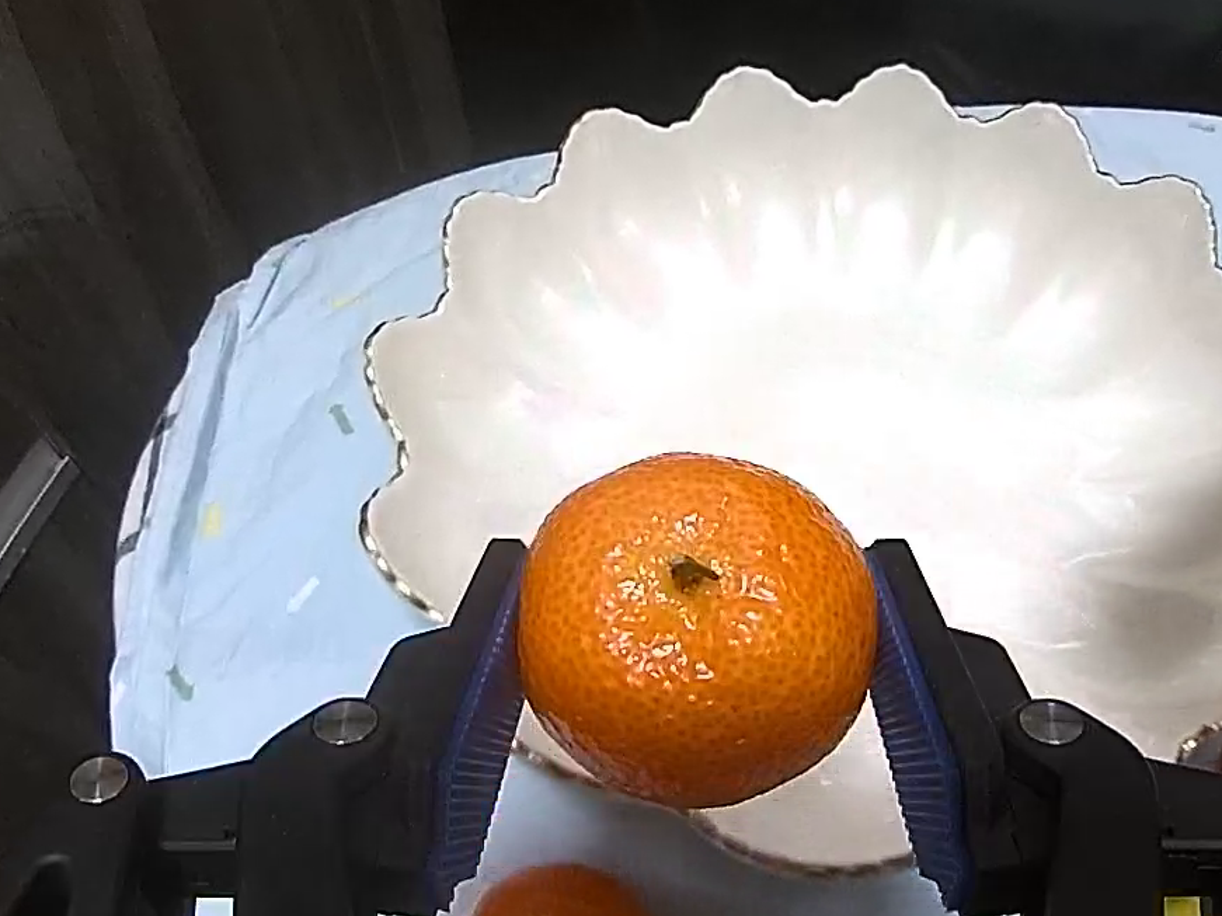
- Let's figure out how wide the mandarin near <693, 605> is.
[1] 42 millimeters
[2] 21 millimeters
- [1] 42 millimeters
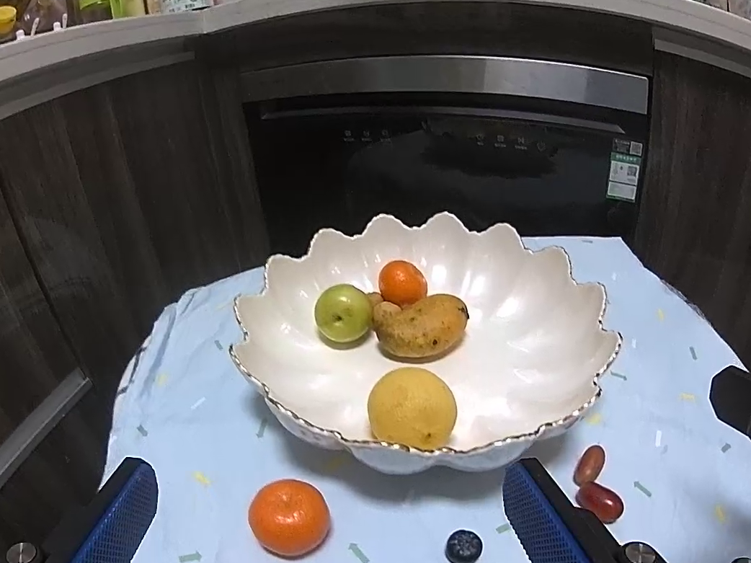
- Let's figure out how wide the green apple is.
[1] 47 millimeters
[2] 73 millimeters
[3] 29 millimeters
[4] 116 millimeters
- [1] 47 millimeters
